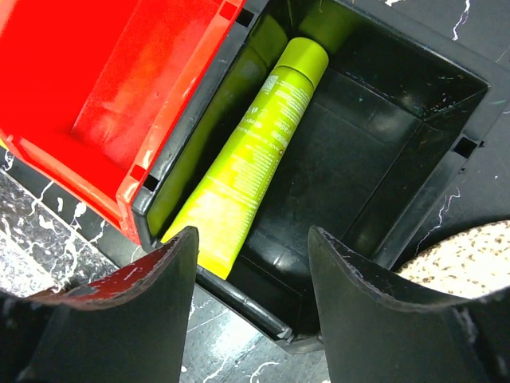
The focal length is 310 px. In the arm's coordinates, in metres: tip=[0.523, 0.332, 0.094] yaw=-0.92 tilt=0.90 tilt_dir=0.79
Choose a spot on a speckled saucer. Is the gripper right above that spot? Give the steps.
Speckled saucer: at (468, 265)
Where the gripper would land: (273, 223)
Error right in the image ≈ 0.126 m
Error up in the image ≈ -0.027 m
Image right, in the arm's axes = (cos(yaw), sin(yaw)) = (cos(-0.92), sin(-0.92)) = (0.606, -0.796)
Image up, in the arm's axes = (-sin(yaw), cos(yaw)) = (0.796, 0.606)
Move = error right * image right + error up * image up = 0.126 * (0.606, -0.796) + (-0.027) * (0.796, 0.606) = (0.055, -0.117) m
New position = tip + move = (0.523, 0.332) + (0.055, -0.117) = (0.578, 0.215) m
Length of the move = sqrt(0.055^2 + (-0.117)^2) = 0.129 m
Lined up (within 0.02 m)? 0.129 >= 0.02, so no
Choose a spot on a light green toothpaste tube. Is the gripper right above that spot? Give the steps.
Light green toothpaste tube: at (221, 207)
Where the gripper would land: (273, 223)
Error right in the image ≈ -0.025 m
Error up in the image ≈ 0.013 m
Image right, in the arm's axes = (cos(yaw), sin(yaw)) = (cos(-0.92), sin(-0.92)) = (0.606, -0.796)
Image up, in the arm's axes = (-sin(yaw), cos(yaw)) = (0.796, 0.606)
Move = error right * image right + error up * image up = -0.025 * (0.606, -0.796) + 0.013 * (0.796, 0.606) = (-0.005, 0.028) m
New position = tip + move = (0.523, 0.332) + (-0.005, 0.028) = (0.518, 0.360) m
Length of the move = sqrt((-0.005)^2 + 0.028^2) = 0.028 m
Lined up (within 0.02 m)? 0.028 >= 0.02, so no
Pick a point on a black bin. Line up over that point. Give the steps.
Black bin: at (404, 104)
Where the gripper would land: (273, 223)
Error right in the image ≈ 0.086 m
Error up in the image ≈ 0.077 m
Image right, in the arm's axes = (cos(yaw), sin(yaw)) = (cos(-0.92), sin(-0.92)) = (0.606, -0.796)
Image up, in the arm's axes = (-sin(yaw), cos(yaw)) = (0.796, 0.606)
Move = error right * image right + error up * image up = 0.086 * (0.606, -0.796) + 0.077 * (0.796, 0.606) = (0.113, -0.022) m
New position = tip + move = (0.523, 0.332) + (0.113, -0.022) = (0.636, 0.310) m
Length of the move = sqrt(0.113^2 + (-0.022)^2) = 0.115 m
Lined up before the move (within 0.02 m)? 0.115 >= 0.02, so no
